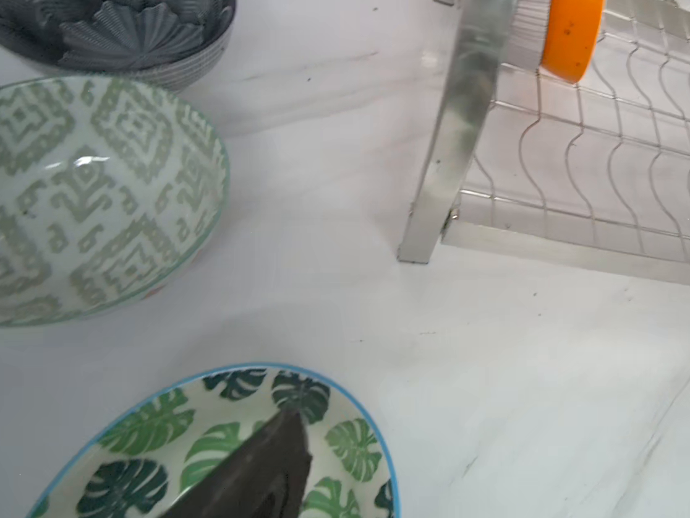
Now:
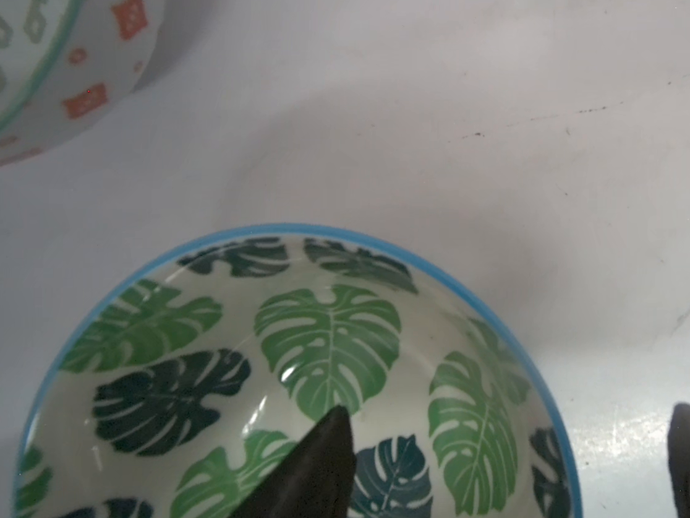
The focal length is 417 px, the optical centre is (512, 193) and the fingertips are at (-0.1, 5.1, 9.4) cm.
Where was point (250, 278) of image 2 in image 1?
[227, 399]
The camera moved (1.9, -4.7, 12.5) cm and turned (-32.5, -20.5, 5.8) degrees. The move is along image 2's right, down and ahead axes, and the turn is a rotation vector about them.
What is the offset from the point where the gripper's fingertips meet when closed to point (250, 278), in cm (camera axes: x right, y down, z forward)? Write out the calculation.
Match in image 1: (227, 399)
Lens distortion: small
Without the rotation = (227, 399) rotated by (32.5, 20.5, -5.8) degrees = (434, 151)
Disparity in x = 434 - 250 = 184 px
Pixels from centre = 434 - 512 = -78 px
Depth = (focal length * move right - pixels from centre * move ahead) / disparity = (417 * 1.9 - (-78) * 12.5) / 184 = (792.3 - (-975)) / 184 = 1767.3 / 184 = 9.6 cm
Right of the camera ~ -6.0 cm
Down from the camera ~ 1.8 cm
From the fingertips = (right, down, depth) - fingertips = (-6.0, 1.8, 9.6) - (-0.1, 5.1, 9.4) = (-5.9, -3.3, 0.2) cm
Is that point where the fingertips would close? no
